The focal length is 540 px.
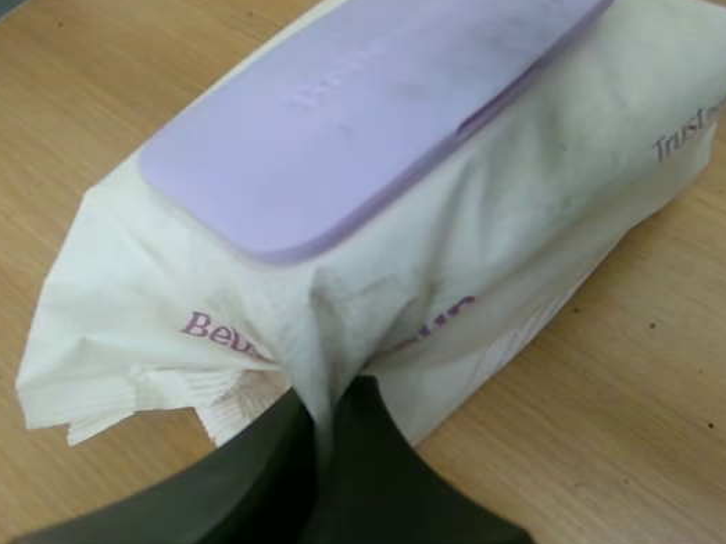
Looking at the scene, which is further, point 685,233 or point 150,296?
point 685,233

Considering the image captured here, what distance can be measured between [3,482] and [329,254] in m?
0.15

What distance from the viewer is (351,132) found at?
117 millimetres

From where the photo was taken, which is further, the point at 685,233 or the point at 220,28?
the point at 220,28

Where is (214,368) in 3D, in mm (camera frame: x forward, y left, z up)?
(138, 37, -24)

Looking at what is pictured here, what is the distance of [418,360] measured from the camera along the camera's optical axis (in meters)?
0.13

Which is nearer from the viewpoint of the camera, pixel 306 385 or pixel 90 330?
pixel 306 385

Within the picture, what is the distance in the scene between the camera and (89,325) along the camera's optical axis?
0.14 metres

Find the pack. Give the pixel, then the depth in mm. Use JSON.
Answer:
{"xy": [537, 239], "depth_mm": 121}

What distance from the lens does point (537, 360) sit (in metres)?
0.17

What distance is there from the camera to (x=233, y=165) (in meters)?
0.12

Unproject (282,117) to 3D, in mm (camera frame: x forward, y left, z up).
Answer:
(125, 18, 35)

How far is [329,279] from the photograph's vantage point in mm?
107

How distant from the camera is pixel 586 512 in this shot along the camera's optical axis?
14.6 cm

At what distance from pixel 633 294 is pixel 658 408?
3.8 centimetres

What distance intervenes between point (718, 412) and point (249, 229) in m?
0.14

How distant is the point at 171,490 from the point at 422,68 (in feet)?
0.32

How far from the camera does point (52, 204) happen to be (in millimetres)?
234
